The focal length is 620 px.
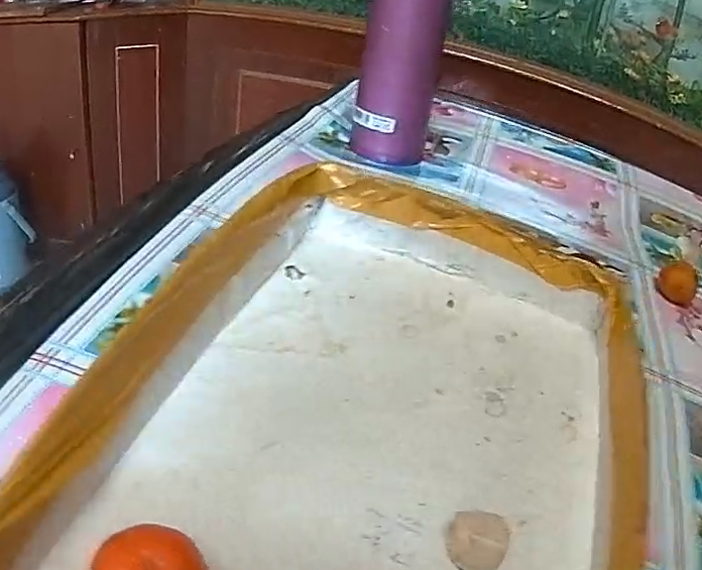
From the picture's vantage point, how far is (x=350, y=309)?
1.010 feet

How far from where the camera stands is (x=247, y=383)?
25.1 centimetres

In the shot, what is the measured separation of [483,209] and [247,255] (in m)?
0.231

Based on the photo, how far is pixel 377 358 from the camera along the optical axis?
0.281 metres

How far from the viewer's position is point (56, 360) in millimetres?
246

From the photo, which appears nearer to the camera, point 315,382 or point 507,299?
point 315,382

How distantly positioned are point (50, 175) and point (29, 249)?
0.233 metres

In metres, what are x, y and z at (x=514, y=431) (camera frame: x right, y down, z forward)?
(0.073, 0.060, 0.260)

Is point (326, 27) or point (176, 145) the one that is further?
point (176, 145)

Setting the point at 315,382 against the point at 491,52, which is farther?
the point at 491,52

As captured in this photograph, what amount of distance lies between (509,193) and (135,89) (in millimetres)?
1144

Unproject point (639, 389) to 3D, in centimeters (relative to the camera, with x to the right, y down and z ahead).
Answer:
(12.4, 3.7, 24.1)

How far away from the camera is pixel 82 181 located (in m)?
1.439

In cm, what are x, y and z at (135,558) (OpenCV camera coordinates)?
(-5.8, 7.2, 14.8)

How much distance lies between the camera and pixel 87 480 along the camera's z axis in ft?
0.616

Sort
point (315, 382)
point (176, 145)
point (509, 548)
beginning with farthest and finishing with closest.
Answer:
point (176, 145), point (315, 382), point (509, 548)

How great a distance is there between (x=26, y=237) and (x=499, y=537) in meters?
1.546

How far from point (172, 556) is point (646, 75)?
1370 millimetres

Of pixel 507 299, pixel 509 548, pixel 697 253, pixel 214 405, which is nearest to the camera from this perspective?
pixel 509 548

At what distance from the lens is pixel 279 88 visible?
4.517 ft

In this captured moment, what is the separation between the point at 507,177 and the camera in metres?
0.533

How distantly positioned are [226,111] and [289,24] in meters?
0.275

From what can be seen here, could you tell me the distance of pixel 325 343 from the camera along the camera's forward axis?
0.283 m
